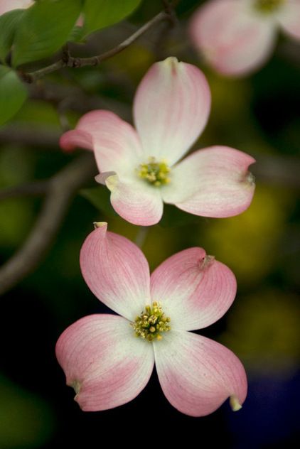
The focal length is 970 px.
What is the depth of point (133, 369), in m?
0.358
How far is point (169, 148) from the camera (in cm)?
41.4
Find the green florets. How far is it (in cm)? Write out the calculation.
Pixel: (151, 323)
Edges: (139, 336), (162, 310)
Size in the image = √((162 − 139)² + (336 − 310)²) = 35 px
True size ≈ 1.3 cm
Distance from the camera = focal length × true size ÷ size in the image = 970 × 1.3 ÷ 35 = 36.0 cm
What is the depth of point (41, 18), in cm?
33.6
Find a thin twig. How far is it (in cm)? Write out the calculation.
Pixel: (98, 57)
Edges: (24, 80), (172, 19)
Size in the image = √((172 − 24)² + (80 − 19)²) = 160 px
True size ≈ 5.9 cm
Distance from the camera = focal length × true size ÷ size in the image = 970 × 5.9 ÷ 160 = 35.8 cm
